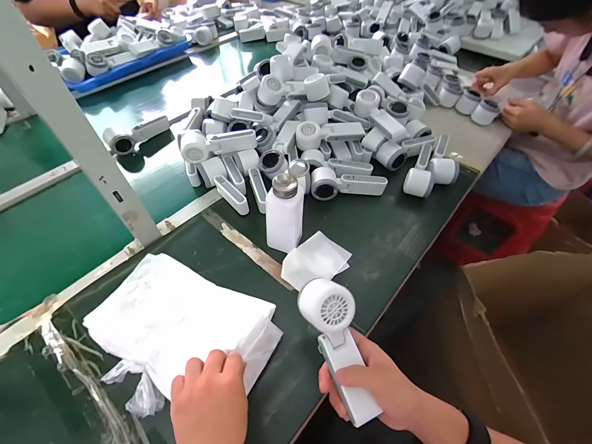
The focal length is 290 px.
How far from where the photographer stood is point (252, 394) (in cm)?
40.7

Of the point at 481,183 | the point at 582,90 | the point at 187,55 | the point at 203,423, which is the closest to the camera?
the point at 203,423

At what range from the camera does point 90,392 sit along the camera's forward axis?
0.407m

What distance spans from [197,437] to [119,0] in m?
1.617

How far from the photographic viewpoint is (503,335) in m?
1.026

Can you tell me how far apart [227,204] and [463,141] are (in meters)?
0.687

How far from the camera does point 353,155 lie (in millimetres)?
708

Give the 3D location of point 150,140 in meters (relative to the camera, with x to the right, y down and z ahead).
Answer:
(-0.404, -0.226, 0.791)

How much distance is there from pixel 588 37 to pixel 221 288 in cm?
97.5

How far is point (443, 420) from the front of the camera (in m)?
0.332

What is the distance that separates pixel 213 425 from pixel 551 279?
3.098ft

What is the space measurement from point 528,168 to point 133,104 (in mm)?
1310

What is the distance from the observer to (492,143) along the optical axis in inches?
30.55

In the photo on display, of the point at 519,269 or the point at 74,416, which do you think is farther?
the point at 519,269

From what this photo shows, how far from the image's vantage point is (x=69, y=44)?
933 mm

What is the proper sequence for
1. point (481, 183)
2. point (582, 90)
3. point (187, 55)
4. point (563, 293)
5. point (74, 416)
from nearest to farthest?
point (74, 416), point (582, 90), point (563, 293), point (481, 183), point (187, 55)

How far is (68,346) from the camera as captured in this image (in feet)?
1.447

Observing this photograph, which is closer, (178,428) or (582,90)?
(178,428)

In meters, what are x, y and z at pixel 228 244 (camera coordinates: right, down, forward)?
(-0.134, 0.044, 0.567)

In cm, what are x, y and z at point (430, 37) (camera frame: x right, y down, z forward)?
(50.3, -69.2, 106.9)

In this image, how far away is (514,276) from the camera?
867 millimetres

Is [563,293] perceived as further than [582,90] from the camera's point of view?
Yes

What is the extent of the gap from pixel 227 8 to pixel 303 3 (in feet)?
1.412
